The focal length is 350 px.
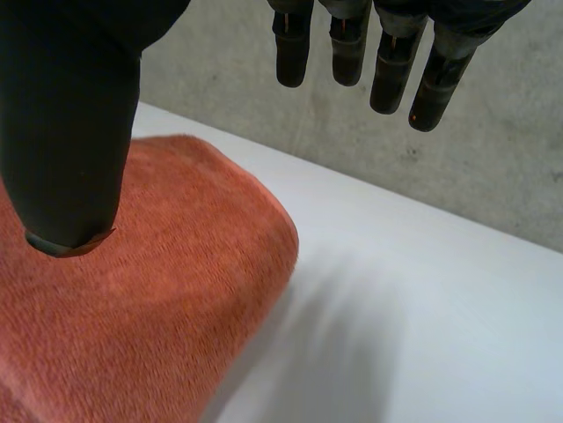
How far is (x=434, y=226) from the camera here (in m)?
0.509

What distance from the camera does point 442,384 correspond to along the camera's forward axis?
0.238m

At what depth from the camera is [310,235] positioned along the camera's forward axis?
39.2 cm

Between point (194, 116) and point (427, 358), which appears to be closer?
point (427, 358)

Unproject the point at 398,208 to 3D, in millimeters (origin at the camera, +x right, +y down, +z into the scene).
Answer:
(189, 0, 543)

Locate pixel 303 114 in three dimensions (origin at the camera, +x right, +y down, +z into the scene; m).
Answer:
(0.046, -0.176, 0.648)

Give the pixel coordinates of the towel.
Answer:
[132, 309]

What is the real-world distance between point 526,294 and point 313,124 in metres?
0.421

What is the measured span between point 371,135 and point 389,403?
46.9 cm

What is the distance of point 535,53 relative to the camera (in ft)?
1.540

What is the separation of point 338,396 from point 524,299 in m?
0.274

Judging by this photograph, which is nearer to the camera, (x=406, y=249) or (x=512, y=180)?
(x=406, y=249)

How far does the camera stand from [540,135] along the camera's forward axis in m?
0.493

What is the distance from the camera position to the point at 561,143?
0.485m

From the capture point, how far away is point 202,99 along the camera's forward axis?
74.1 cm

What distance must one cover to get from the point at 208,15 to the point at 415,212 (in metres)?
0.539

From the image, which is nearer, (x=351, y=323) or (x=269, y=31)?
(x=351, y=323)

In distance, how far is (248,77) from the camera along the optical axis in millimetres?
678
